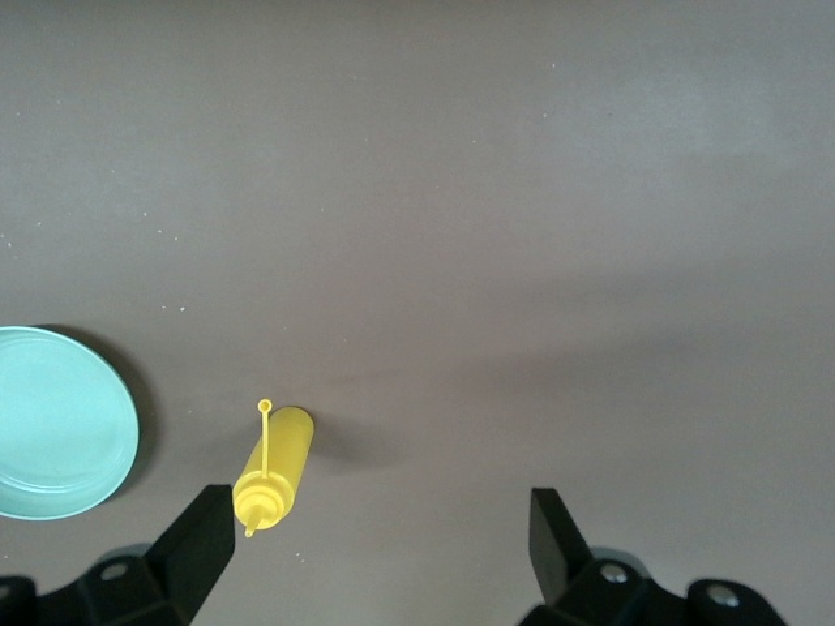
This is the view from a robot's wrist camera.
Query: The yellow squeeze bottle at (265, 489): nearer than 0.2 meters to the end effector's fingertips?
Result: no
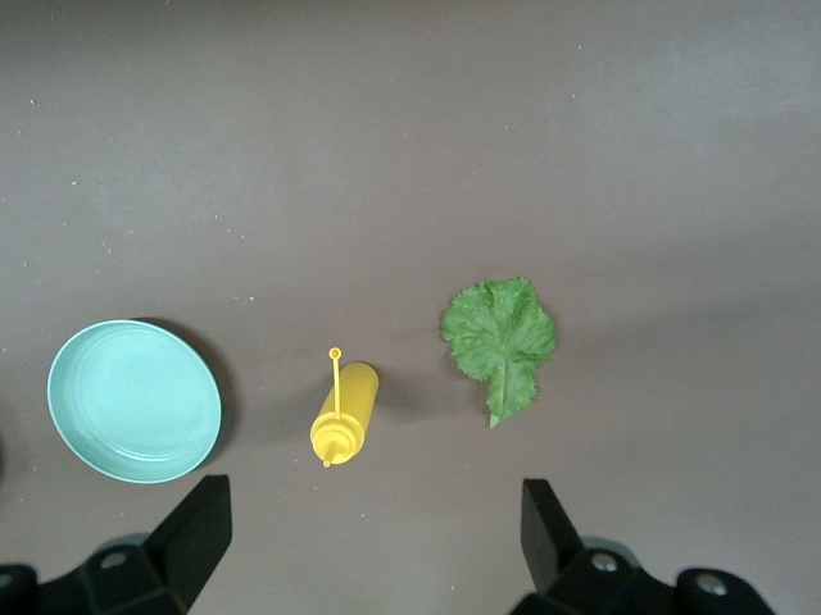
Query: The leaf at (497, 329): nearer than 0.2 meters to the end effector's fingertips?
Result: no
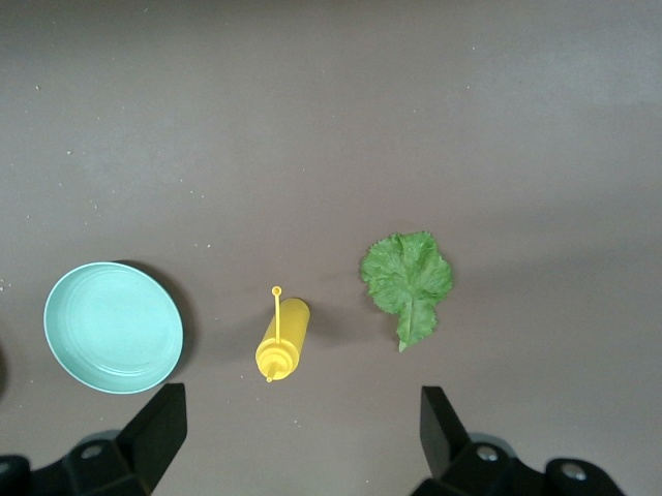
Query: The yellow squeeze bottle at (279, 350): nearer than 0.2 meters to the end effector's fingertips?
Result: yes
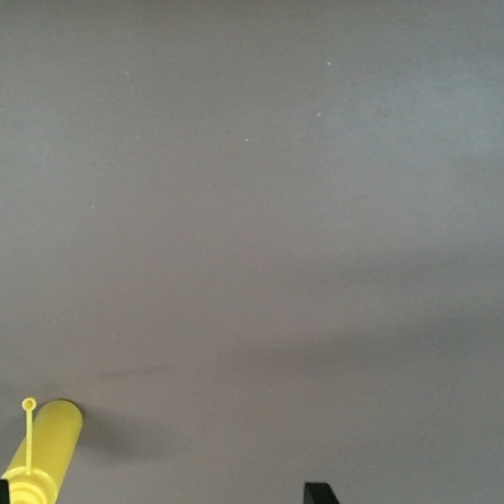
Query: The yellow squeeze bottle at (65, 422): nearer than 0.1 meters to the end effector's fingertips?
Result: no
